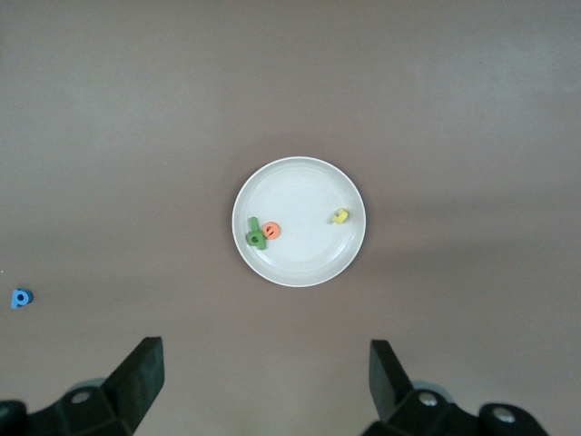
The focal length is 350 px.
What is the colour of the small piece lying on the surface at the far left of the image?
The piece at the far left is blue.
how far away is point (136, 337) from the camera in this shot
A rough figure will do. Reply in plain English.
Measured from the camera, point (136, 337) is 59cm away.
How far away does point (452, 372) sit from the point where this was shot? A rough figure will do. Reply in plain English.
The depth at point (452, 372) is 61cm.
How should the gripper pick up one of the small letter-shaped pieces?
It should close gently on the sides of the piece, approaching slowly from above so that neighbouring items are not disturbed.
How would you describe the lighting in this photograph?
Dim, soft and fairly even
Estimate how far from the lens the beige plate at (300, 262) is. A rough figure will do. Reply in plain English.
The estimated depth of the beige plate at (300, 262) from the camera is 55cm.
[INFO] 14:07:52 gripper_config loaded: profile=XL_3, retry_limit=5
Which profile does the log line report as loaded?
XL_3
